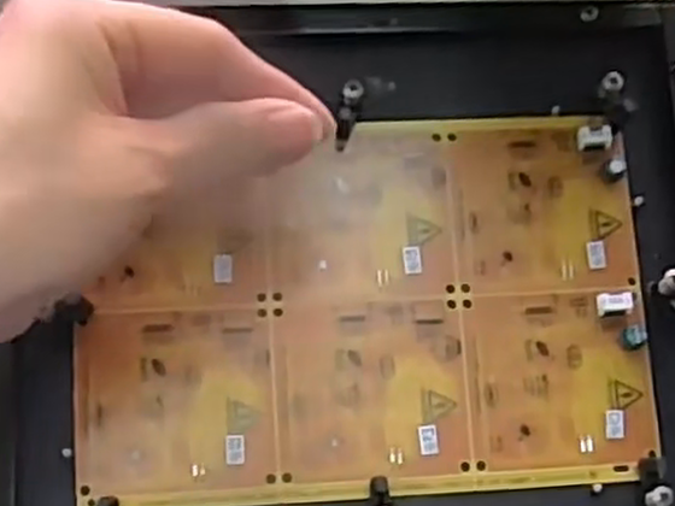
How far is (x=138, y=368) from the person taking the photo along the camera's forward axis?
318 millimetres

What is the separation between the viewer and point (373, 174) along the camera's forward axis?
1.126 feet

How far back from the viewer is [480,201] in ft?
1.133

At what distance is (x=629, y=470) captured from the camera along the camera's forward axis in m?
0.317

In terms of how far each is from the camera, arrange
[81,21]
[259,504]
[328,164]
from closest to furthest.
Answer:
[81,21]
[259,504]
[328,164]

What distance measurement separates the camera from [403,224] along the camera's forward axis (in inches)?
13.36

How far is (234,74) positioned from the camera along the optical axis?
0.860ft

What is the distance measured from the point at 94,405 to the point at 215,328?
0.167 feet

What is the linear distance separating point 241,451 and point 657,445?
155mm

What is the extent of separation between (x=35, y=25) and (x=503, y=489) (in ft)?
0.700

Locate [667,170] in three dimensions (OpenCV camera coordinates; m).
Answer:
(0.129, -0.031, 0.352)

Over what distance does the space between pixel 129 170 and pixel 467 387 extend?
15.4cm

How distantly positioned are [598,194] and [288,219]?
0.121 metres

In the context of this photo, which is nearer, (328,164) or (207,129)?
(207,129)

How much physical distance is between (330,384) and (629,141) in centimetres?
15.4

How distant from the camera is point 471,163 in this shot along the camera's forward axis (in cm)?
35.0

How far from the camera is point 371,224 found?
0.338 metres

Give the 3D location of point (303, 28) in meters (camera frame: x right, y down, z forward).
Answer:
(-0.013, -0.085, 0.360)

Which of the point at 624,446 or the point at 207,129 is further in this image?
the point at 624,446

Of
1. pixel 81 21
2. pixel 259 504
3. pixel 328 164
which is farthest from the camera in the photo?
pixel 328 164

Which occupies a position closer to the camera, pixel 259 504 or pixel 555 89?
pixel 259 504

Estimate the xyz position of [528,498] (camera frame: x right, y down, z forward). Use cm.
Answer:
(7.0, 9.0, 31.4)

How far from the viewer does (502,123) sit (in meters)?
0.357
